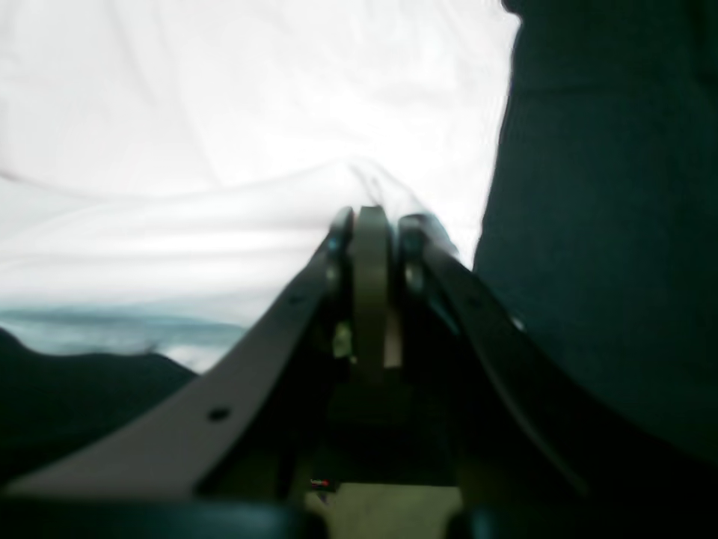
camera to the point at (x=594, y=212) distance pls Answer: 20.0 centimetres.
How much is the distance from the point at (x=594, y=212) to the T-shirt located at (x=206, y=111)? Answer: 21.8 centimetres.
Estimate the distance between the camera and the T-shirt located at (x=206, y=111). Answer: 24.0 centimetres.
If you measured straight from the point at (x=581, y=196) to the point at (x=245, y=115) with a ruler, what would you get? Answer: 18.6 centimetres.
At what distance from the camera does the point at (x=709, y=176) appear? Answer: 18.7 centimetres.
Tell me which of the point at (x=245, y=115) and the point at (x=581, y=196) sits nearer to the lens. Answer: The point at (x=581, y=196).
Tell me how far into the scene the point at (x=558, y=203) sits, measured from the camera. Answer: 20.4 centimetres.
Next, the distance between the point at (x=495, y=25) and the point at (x=558, y=203). Answer: 9.5 centimetres.
